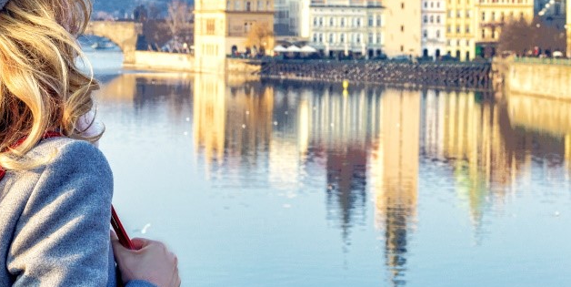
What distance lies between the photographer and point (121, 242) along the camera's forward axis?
1.80 m

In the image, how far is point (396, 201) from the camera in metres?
24.4

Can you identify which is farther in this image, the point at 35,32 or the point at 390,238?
the point at 390,238

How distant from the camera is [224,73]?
77802mm

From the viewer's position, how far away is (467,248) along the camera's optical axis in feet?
64.2

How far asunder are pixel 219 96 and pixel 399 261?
3817 cm

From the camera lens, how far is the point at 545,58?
55.8 m

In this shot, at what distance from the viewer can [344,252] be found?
62.2 feet

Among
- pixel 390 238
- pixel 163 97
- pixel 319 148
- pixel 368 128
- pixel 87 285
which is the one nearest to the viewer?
pixel 87 285

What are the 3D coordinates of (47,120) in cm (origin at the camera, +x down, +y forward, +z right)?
(-2, 163, -25)

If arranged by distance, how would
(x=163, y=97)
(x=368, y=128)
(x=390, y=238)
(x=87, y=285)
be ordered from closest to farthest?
(x=87, y=285) → (x=390, y=238) → (x=368, y=128) → (x=163, y=97)

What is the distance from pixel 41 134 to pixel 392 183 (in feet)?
84.4

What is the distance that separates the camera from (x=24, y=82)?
5.36 ft

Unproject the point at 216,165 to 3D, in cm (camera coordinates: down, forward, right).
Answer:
(42, 2989, -132)

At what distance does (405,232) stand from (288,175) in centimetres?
729

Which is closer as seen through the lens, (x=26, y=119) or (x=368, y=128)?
(x=26, y=119)

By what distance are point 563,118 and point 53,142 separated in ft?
139

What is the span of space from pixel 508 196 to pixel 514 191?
0.82 metres

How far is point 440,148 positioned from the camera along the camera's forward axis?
34.5 m

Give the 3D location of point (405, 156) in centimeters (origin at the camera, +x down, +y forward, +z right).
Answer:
(27, 3284, 252)

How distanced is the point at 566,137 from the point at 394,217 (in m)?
15.5

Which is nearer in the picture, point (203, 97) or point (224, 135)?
point (224, 135)

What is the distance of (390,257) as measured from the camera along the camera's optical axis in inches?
739
